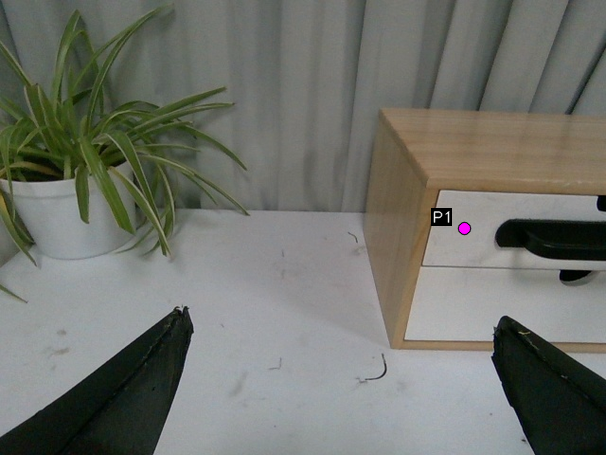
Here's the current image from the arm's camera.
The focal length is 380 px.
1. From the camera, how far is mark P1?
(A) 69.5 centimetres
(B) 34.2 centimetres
B
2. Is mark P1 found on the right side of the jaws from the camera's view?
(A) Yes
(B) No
A
